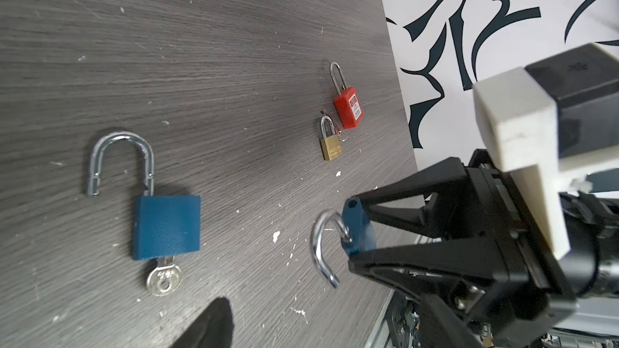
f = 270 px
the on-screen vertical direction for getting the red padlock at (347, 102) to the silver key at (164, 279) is down
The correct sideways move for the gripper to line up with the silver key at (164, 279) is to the left.
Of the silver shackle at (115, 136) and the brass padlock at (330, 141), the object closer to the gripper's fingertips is the silver shackle.
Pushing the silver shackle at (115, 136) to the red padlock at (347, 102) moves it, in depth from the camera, farther
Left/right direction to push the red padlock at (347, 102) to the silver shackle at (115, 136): left.
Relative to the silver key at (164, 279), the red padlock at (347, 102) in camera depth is farther.
